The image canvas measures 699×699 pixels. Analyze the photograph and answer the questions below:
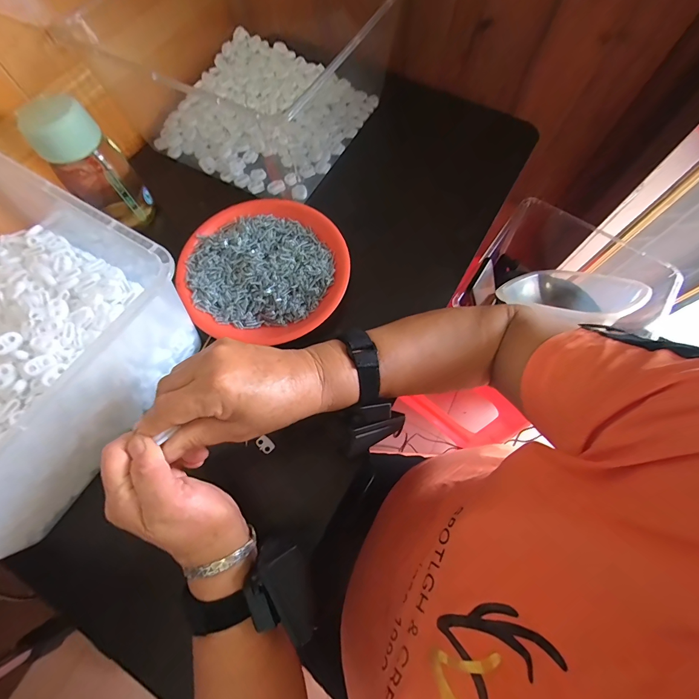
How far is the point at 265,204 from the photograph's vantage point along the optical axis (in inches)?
16.94

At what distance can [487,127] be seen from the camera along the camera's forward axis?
0.55 m

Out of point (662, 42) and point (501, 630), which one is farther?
point (662, 42)

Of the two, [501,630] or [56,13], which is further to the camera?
[56,13]

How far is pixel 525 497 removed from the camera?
0.23 m

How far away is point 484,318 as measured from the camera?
0.32 metres

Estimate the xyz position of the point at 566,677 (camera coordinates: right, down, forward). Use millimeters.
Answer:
(113, 170, 177)

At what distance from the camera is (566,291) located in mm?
719

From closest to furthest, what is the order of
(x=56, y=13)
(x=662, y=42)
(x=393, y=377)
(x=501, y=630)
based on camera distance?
(x=501, y=630)
(x=393, y=377)
(x=56, y=13)
(x=662, y=42)

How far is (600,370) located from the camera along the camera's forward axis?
0.23 m

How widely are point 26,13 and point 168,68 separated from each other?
17.0 cm

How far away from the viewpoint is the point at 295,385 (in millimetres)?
260

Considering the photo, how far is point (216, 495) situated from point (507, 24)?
70.0cm

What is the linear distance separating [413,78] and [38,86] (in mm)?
528

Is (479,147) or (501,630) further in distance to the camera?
(479,147)

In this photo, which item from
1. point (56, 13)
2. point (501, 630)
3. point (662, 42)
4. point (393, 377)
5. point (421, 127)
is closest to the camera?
point (501, 630)

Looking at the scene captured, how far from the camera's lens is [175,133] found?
1.607 feet

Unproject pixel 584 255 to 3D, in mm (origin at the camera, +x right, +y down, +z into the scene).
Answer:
(471, -189, 684)

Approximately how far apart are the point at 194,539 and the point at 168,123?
0.55 meters

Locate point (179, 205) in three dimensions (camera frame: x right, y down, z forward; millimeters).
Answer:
(-232, -196, 465)

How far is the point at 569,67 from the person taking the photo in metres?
0.54

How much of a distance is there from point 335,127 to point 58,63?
1.080 ft
